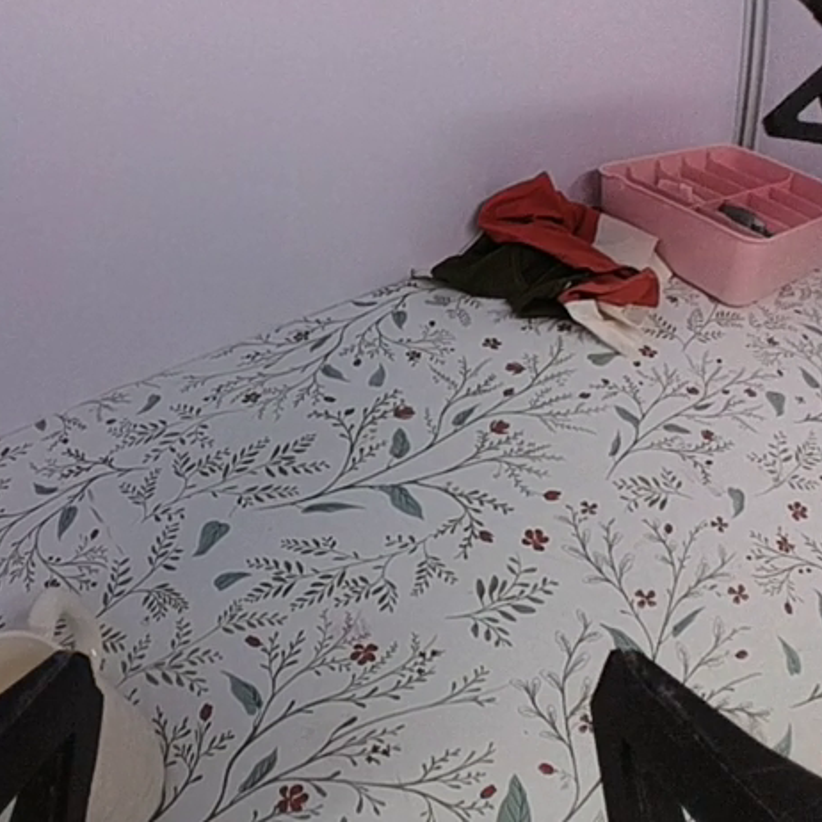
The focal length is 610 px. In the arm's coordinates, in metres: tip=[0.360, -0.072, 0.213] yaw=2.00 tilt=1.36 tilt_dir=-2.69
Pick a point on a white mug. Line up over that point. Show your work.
White mug: at (127, 787)
Spot straight below the gripper: below the image
Gap right in the image ≈ -0.118 m
Gap up in the image ≈ 0.022 m
Image right, in the arm's axes = (cos(yaw), sin(yaw)) = (cos(2.00), sin(2.00)) = (-0.416, 0.909)
Image up, in the arm's axes = (-sin(yaw), cos(yaw)) = (-0.909, -0.416)
Move = gap right × image right + gap up × image up = -0.118 × (-0.416, 0.909) + 0.022 × (-0.909, -0.416) = (0.029, -0.116) m
Target = tip + move = (0.360, -0.072) + (0.029, -0.116) = (0.389, -0.188) m
Length of the move = √(0.029² + (-0.116)²) = 0.120 m
Already lined up (within 0.02 m)? 0.120 ≥ 0.02, so no
